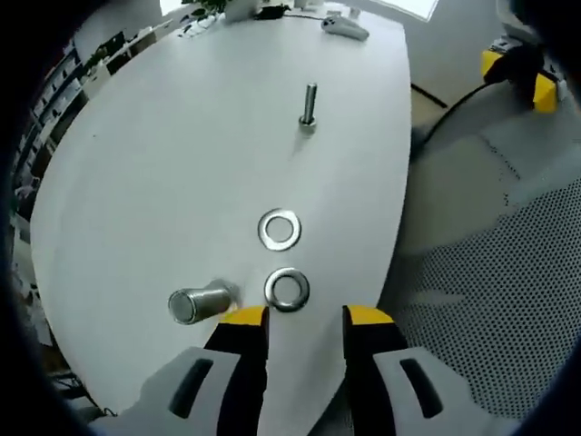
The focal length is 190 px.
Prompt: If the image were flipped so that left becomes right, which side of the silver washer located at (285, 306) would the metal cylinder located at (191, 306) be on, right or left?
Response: right

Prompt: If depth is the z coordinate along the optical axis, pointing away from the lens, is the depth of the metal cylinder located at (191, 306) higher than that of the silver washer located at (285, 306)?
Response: no

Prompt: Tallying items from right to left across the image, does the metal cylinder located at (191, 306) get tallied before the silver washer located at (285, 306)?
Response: no

